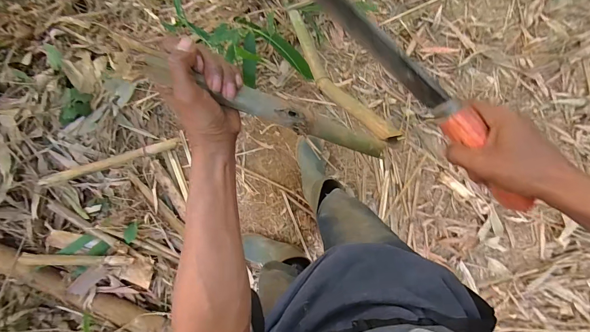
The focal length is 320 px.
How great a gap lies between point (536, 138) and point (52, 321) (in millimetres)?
1552

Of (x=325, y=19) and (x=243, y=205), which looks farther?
(x=325, y=19)

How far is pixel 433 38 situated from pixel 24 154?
1761mm

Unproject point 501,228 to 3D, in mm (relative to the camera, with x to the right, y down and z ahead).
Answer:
(791, 238, 1217)

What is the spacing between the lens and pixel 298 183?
3.878 feet

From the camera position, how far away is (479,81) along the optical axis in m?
1.435

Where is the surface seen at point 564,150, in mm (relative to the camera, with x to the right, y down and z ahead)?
(1164, -67, 1371)

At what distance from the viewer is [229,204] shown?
1.040 ft

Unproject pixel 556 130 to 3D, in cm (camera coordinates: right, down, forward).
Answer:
(113.9, -15.3, 138.4)

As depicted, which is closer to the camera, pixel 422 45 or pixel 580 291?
pixel 580 291

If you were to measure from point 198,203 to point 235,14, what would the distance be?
4.650ft

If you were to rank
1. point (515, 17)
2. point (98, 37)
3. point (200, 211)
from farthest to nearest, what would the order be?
point (515, 17) > point (98, 37) > point (200, 211)

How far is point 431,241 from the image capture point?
122.4 centimetres

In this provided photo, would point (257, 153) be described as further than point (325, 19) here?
No

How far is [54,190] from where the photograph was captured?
44.95 inches

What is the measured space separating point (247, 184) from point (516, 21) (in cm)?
153.2

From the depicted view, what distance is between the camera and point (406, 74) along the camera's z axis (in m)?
0.325

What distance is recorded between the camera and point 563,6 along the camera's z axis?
157.7 cm

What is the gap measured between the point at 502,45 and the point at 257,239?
1.437 meters

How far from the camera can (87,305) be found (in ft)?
3.598

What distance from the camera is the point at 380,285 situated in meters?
0.375

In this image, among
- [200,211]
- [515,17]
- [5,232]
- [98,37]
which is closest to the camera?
[200,211]

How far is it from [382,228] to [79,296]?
109.6 cm
